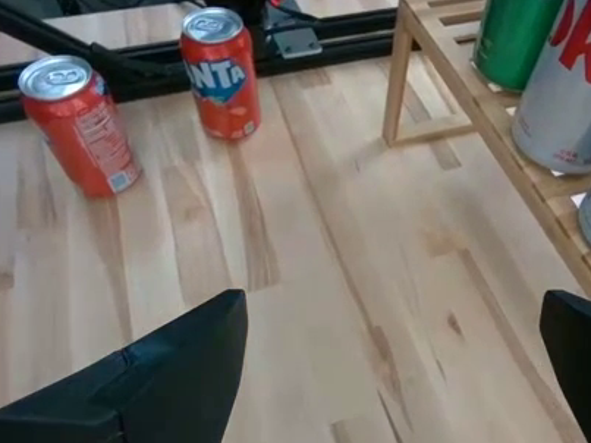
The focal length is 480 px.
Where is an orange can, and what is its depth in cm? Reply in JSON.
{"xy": [69, 106], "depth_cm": 37.1}
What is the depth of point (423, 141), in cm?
53.0
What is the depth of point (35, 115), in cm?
37.2
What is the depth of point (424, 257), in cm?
44.6
